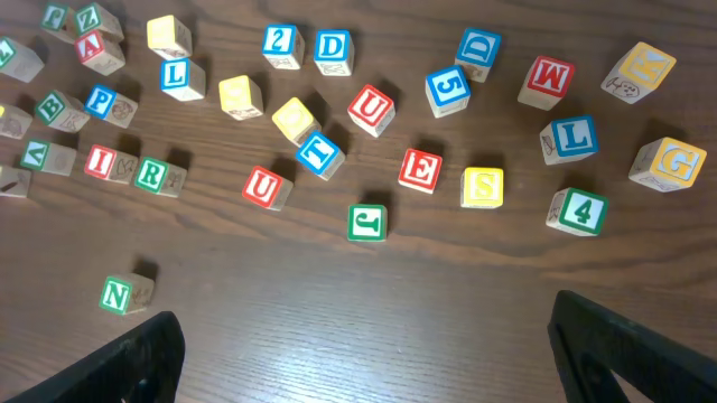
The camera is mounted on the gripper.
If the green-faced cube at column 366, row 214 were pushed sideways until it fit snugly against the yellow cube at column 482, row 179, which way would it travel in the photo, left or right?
right
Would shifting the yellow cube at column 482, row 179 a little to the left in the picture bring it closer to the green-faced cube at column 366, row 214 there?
yes
